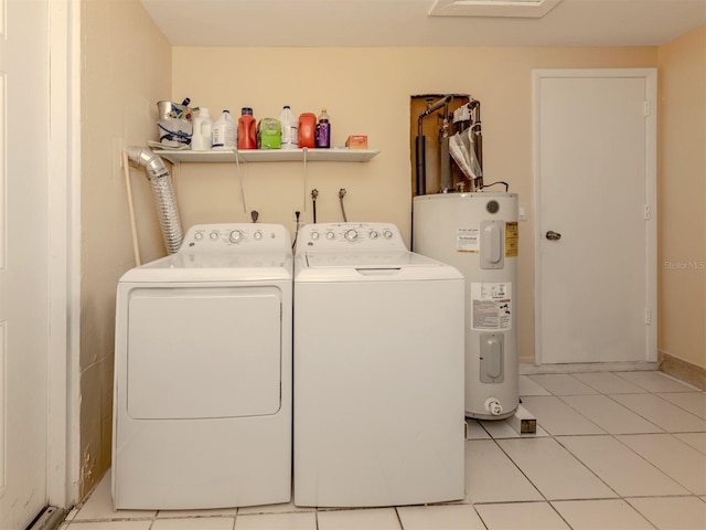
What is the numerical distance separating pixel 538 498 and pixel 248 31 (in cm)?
278

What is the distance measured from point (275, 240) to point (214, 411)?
1048 millimetres

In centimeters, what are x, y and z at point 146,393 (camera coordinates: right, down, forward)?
(-72, 45, 160)

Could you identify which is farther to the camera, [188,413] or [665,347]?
[665,347]

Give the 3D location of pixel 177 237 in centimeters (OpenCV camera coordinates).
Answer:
(-91, -14, 236)

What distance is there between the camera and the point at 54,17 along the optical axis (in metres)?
1.59

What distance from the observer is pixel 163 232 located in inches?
92.4

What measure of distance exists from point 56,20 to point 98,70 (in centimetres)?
24

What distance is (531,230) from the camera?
306 cm

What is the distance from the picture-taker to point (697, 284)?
2.88 metres

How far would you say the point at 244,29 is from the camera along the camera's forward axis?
2.65 meters

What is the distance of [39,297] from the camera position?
1.55 metres

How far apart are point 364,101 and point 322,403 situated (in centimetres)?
205

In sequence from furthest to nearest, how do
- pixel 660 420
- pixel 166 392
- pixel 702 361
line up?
1. pixel 702 361
2. pixel 660 420
3. pixel 166 392

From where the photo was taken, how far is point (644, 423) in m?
2.35

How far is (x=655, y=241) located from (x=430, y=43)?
6.63 feet

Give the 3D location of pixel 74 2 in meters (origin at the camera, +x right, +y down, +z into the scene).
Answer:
(-1.00, -0.94, 1.64)

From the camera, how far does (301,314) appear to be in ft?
5.32

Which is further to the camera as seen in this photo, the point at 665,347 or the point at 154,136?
the point at 665,347

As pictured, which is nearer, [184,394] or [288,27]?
[184,394]

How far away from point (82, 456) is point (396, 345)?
4.03ft

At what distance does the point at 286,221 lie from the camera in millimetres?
2922

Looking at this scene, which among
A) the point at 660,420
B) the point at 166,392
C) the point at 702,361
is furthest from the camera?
the point at 702,361
